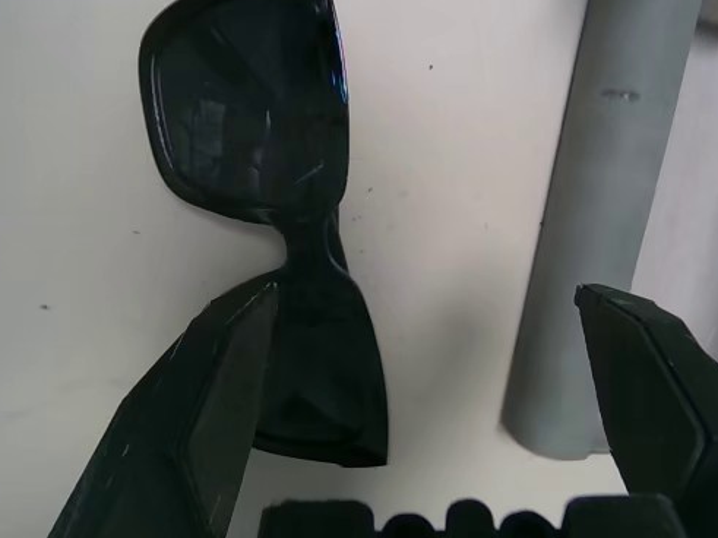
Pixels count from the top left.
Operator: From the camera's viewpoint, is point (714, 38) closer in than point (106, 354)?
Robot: no
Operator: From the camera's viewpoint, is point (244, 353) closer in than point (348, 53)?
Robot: yes
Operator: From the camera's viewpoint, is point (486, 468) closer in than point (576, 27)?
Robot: no
